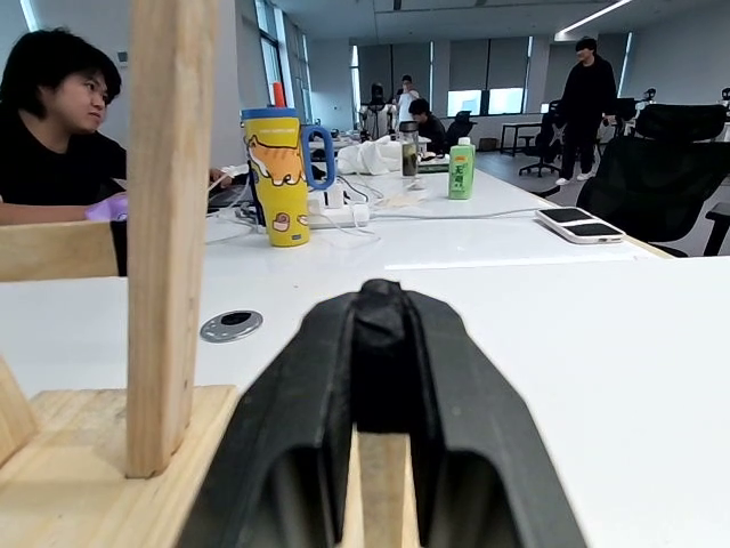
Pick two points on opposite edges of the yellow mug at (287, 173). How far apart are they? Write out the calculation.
Actual span ≈ 13.2 cm
Opposite edges: (255, 180), (335, 164)
Span in pixels = √((335 − 255)² + (180 − 164)²) = 82 px
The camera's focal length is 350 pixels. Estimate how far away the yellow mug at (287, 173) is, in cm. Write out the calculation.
Distance from the camera = focal length × actual span / span in pixels = 350 × 13.2 / 82 = 56.3 cm
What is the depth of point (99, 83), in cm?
94.3
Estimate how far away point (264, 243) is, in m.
0.580
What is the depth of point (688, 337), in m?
0.281
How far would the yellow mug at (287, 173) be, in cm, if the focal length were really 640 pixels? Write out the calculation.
Distance from the camera = focal length × actual span / span in pixels = 640 × 13.2 / 82 = 103.0 cm
